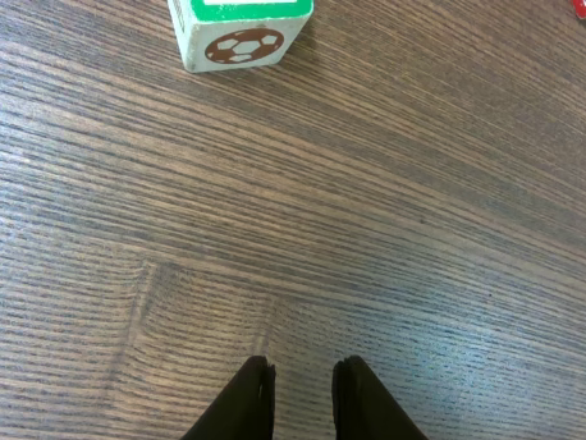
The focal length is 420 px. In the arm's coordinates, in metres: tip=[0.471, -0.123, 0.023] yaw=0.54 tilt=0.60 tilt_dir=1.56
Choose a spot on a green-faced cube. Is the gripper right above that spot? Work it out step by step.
Green-faced cube: pixel (237, 33)
Where the gripper would land: (268, 345)
Gap right in the picture ≈ -0.016 m
Gap up in the picture ≈ 0.083 m
Picture right, in the arm's axes = (cos(yaw), sin(yaw)) = (cos(0.54), sin(0.54)) = (0.858, 0.514)
Picture up, in the arm's axes = (-sin(yaw), cos(yaw)) = (-0.514, 0.858)
Move = gap right × picture right + gap up × picture up = -0.016 × (0.858, 0.514) + 0.083 × (-0.514, 0.858) = (-0.056, 0.063) m
Goal = tip + move = (0.471, -0.123) + (-0.056, 0.063) = (0.415, -0.060) m
Distance to move = √((-0.056)² + 0.063²) = 0.084 m
Lined up (within 0.02 m)? 0.084 ≥ 0.02, so no
